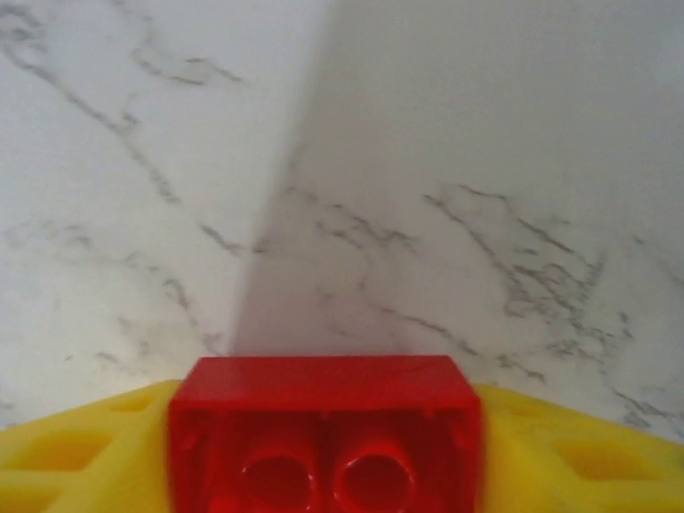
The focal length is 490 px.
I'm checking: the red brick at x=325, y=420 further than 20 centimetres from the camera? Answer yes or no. no
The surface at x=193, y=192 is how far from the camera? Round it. 9 centimetres
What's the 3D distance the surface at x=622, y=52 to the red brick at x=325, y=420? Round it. 8 centimetres
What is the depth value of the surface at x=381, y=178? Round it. 9 centimetres
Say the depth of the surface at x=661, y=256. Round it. 10 centimetres
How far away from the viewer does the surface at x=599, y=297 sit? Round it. 10 centimetres
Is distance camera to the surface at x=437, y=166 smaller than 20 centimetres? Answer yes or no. yes
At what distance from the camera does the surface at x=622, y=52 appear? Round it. 9 centimetres
